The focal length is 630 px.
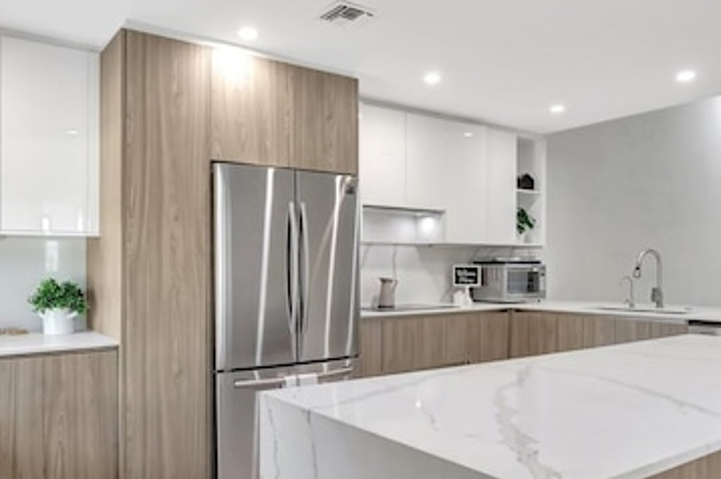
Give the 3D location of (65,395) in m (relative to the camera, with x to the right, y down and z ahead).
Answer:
(-1.39, 0.74, 2.88)

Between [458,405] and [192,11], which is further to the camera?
[192,11]

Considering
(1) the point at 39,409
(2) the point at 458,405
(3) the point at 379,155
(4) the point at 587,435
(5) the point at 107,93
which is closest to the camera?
(4) the point at 587,435

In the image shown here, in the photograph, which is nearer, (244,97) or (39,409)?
(39,409)

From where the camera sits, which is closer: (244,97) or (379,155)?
(244,97)

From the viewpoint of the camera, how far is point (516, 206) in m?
5.64

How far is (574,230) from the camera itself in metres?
7.21

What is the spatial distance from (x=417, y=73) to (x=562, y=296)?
12.8 ft

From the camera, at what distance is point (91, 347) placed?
2.95 metres

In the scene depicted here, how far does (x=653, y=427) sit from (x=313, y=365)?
2634 millimetres

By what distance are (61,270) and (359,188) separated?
6.16 feet

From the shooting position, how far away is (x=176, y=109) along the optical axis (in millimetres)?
3291

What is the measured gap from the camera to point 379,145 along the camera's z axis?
15.1 ft

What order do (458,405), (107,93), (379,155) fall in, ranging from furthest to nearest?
(379,155) > (107,93) > (458,405)

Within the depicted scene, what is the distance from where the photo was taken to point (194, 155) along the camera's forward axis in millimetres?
3331

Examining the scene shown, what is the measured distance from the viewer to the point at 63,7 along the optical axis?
2996mm

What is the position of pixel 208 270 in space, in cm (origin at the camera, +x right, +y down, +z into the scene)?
(-80, 17, 331)

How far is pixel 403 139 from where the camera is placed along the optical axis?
477cm

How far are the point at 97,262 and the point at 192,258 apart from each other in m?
0.58

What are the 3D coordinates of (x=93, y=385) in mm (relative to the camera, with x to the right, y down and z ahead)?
(-1290, 708, 2959)

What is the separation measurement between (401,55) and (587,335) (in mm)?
2338

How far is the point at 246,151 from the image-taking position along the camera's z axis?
11.5 ft

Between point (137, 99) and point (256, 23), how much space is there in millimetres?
697
